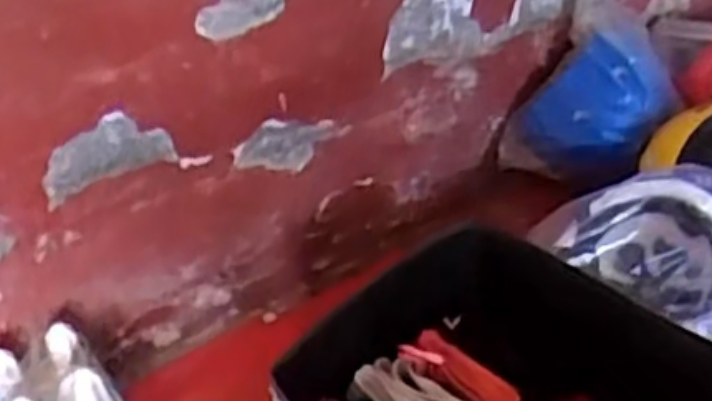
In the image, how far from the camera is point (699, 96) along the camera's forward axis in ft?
4.220

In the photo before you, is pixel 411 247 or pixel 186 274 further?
pixel 411 247

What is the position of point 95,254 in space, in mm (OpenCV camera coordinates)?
(-276, 58, 1096)

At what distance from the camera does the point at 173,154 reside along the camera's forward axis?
1.084m

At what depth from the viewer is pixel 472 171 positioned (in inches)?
52.70

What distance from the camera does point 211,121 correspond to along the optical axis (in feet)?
3.613

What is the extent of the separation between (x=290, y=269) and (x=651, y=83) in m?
0.518

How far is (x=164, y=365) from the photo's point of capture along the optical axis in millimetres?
1214

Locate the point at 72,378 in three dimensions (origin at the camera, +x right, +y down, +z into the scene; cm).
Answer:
(-28.1, 17.7, 102.4)

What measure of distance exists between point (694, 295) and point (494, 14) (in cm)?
41.8

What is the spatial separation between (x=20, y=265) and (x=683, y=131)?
2.588 ft

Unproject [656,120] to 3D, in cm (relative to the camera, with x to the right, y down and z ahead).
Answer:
(38.6, -10.3, 126.3)

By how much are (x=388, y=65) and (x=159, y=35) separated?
0.936 ft

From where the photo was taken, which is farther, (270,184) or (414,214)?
(414,214)

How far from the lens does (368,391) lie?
1.007m

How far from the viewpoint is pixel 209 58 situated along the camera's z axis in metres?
1.064

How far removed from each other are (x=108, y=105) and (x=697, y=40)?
77.7cm

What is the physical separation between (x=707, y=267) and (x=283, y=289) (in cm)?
51.3

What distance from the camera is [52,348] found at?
3.477ft

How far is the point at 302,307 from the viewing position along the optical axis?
1.273 m

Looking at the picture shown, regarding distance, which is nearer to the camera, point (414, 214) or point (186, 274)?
point (186, 274)
